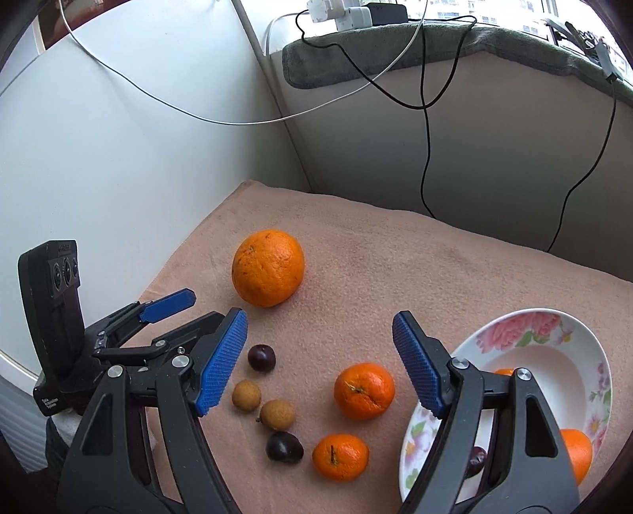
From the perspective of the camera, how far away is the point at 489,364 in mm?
124

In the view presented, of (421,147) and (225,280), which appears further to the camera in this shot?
(421,147)

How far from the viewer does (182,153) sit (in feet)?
0.945

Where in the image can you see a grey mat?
(396, 44)

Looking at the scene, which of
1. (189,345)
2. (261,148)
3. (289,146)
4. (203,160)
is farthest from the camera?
(289,146)

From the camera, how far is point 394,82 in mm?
255

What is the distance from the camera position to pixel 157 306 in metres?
0.186

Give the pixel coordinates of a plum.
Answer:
(476, 461)

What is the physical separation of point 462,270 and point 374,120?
25.2 cm

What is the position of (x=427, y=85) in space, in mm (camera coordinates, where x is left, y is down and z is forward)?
(-138, -207, 233)

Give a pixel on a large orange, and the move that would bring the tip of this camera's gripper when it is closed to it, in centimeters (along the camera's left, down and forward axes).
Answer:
(268, 268), offset (4.2, -2.1, 6.9)

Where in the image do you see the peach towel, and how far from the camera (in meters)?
(435, 269), 0.201 meters

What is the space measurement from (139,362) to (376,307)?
0.178m

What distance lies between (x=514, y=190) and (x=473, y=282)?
7.82 inches

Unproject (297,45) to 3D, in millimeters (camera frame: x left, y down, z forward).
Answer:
(32, -313, 275)

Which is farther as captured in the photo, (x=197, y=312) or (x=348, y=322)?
(x=197, y=312)

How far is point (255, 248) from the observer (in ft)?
0.686

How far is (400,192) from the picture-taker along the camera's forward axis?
39.6 cm

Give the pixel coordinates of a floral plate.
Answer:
(554, 328)

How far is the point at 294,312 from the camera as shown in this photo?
0.725 ft

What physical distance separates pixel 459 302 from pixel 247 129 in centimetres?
39.4

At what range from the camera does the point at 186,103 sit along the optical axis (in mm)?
261
